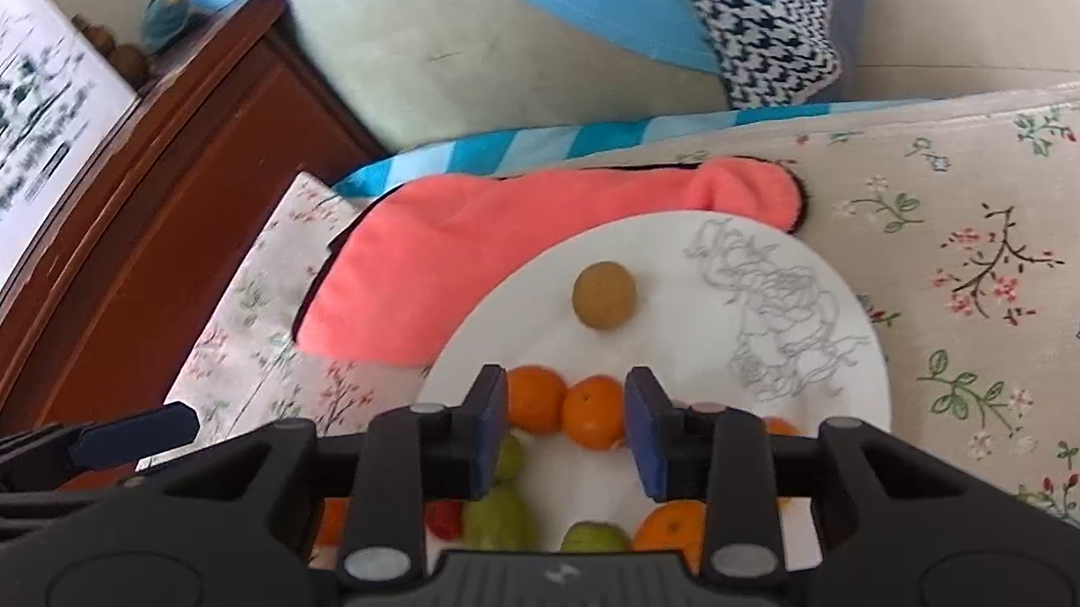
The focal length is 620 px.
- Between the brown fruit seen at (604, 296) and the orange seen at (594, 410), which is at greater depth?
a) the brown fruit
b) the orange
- a) the brown fruit
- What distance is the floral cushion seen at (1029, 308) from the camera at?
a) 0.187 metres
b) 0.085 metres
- a) 0.187 metres
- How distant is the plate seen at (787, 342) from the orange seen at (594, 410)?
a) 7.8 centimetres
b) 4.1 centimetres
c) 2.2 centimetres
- a) 7.8 centimetres
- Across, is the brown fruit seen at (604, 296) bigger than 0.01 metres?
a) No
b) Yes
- b) Yes
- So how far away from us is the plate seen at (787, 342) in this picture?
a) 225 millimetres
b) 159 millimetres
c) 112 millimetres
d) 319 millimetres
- a) 225 millimetres
